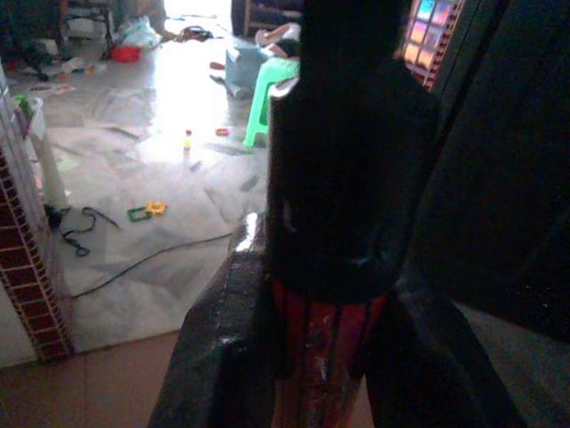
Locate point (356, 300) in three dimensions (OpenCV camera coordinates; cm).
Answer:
(1.1, 1.4, 6.1)

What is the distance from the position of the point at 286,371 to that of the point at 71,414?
37.59 inches

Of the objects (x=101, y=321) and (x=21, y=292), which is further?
(x=101, y=321)

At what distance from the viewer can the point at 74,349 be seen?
90.0 centimetres

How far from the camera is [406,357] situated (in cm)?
6.0

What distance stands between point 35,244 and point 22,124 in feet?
1.252

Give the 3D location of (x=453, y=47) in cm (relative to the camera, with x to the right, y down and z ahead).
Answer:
(38.6, -39.0, 84.2)

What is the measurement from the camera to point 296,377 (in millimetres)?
76

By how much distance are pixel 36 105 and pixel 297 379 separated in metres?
1.275

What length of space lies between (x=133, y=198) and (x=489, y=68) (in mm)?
1234

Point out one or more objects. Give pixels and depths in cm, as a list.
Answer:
- red handle [324,356]: 6.9 cm

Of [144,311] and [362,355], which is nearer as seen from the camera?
[362,355]

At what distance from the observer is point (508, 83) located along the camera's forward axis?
857 millimetres

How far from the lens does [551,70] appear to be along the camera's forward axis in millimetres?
820

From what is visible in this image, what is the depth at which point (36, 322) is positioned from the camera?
0.795m

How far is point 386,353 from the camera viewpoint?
0.217 feet

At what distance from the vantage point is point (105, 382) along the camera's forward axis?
85.4cm
